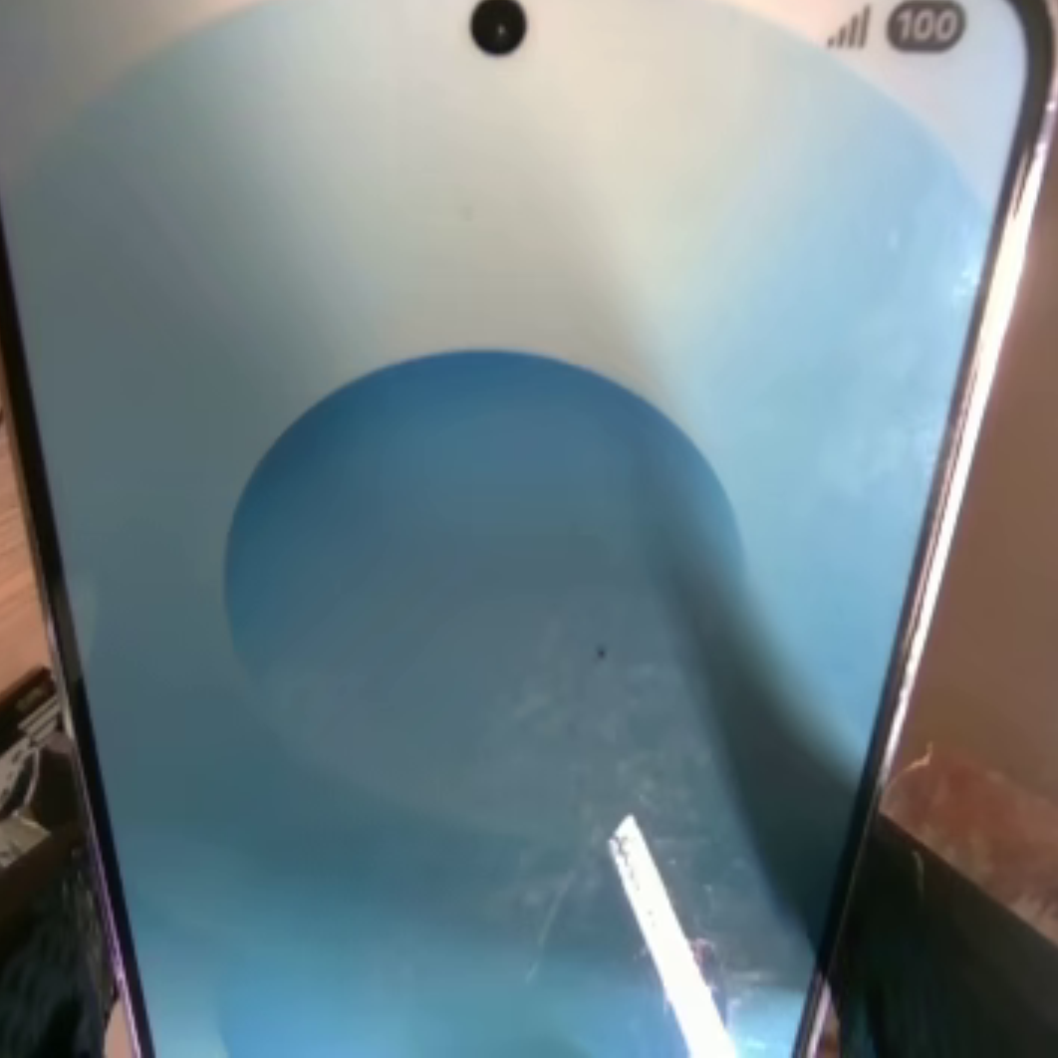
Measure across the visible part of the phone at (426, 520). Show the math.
True size ≈ 7.4 cm
Edges: (31, 520), (948, 520)
Size in pixels = 948 − 31 = 917 px
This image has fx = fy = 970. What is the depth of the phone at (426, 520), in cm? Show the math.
Depth = focal length × true size / size in pixels = 970 × 7.4 / 917 = 7.8 cm
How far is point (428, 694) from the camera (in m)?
0.085
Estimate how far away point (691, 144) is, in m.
0.067
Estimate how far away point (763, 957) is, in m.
0.095
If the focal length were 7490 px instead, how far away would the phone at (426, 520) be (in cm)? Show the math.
Depth = focal length × true size / size in pixels = 7490 × 7.4 / 917 = 60.4 cm
